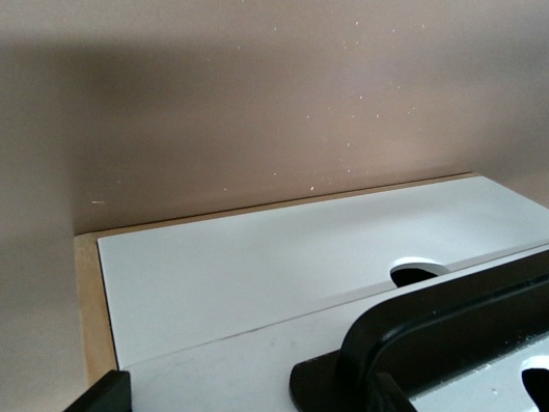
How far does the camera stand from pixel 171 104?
0.24 meters

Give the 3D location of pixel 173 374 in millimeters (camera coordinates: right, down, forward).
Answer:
(-44, 73, 171)

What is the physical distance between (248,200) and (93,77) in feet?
0.41

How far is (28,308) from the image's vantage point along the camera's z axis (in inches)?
10.22

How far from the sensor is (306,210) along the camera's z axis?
292 millimetres

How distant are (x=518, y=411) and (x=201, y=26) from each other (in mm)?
243

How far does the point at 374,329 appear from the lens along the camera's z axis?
0.499ft

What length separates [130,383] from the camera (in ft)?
0.49

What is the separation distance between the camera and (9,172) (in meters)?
0.22

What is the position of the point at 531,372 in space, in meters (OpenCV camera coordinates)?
(0.122, 0.079, 0.185)

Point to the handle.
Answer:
(460, 324)

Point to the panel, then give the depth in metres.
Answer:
(231, 386), 0.168 metres

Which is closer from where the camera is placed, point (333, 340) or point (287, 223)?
point (333, 340)

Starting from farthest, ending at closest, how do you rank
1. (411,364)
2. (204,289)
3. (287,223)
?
(287,223) > (204,289) > (411,364)

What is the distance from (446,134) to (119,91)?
0.26 meters

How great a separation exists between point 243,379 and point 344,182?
187 millimetres

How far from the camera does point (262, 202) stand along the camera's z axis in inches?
11.72

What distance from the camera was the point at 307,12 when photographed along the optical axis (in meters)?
0.24

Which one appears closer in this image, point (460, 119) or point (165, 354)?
point (165, 354)
